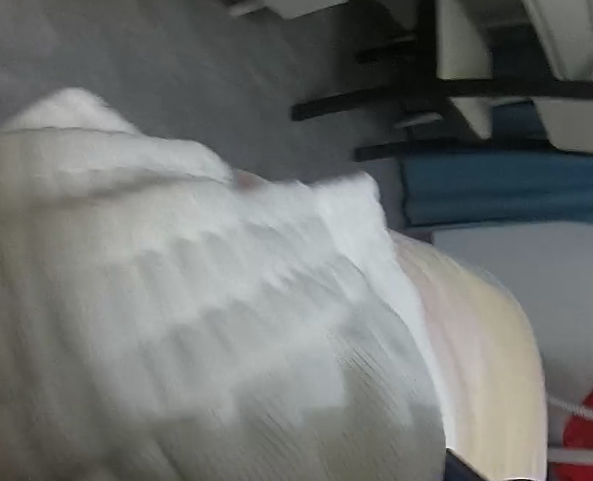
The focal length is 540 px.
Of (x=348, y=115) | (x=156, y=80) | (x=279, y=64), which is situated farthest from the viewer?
(x=348, y=115)

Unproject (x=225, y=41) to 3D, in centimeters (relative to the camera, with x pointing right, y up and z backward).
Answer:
(-16.9, 48.2, -122.8)

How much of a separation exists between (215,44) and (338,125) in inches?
21.38

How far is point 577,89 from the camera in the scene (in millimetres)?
1056

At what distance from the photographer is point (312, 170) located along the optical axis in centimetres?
149.6

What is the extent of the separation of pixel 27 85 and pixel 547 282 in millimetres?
1713

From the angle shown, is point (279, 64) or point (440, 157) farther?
point (440, 157)

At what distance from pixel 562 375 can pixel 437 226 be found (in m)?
0.708

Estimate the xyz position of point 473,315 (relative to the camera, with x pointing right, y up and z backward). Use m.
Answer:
(0.161, -0.066, -0.471)

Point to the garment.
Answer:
(162, 332)

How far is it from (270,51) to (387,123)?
2.203ft

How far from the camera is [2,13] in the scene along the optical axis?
76.2cm

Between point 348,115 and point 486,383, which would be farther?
point 348,115

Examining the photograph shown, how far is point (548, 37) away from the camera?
3.891 ft

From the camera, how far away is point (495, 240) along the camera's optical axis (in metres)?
1.921

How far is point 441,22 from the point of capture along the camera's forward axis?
4.117 ft

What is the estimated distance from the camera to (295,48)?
1.461 meters

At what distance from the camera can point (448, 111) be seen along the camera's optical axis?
4.357 ft
